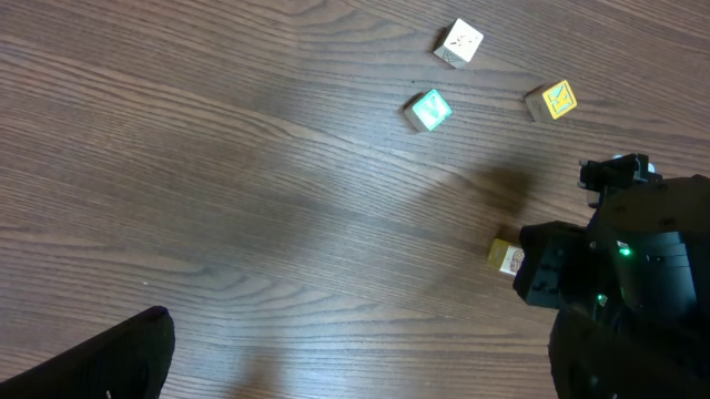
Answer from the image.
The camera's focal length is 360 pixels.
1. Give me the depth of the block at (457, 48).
33.7 centimetres
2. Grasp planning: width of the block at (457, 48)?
3.4 centimetres
